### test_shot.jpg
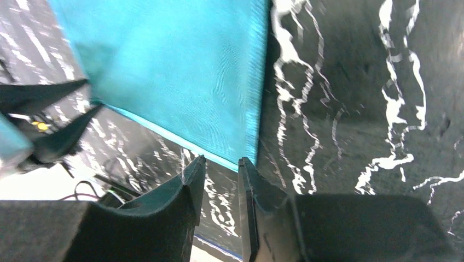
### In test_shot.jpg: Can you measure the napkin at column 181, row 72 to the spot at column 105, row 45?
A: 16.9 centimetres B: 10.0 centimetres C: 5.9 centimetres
B

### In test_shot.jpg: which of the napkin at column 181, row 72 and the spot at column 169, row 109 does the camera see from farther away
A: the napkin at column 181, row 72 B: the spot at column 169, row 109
B

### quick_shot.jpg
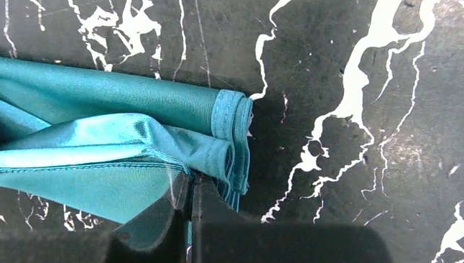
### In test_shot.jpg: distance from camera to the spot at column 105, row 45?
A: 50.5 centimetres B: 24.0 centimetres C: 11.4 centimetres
B

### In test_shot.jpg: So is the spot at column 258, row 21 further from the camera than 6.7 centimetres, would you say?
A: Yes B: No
A

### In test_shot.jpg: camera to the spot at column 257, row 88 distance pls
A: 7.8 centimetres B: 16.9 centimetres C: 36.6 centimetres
B

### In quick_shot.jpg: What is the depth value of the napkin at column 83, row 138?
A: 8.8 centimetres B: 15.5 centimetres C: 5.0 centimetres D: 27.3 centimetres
B

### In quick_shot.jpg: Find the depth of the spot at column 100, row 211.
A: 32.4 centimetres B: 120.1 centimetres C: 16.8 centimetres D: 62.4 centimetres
C

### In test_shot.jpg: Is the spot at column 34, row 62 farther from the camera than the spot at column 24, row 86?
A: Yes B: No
A

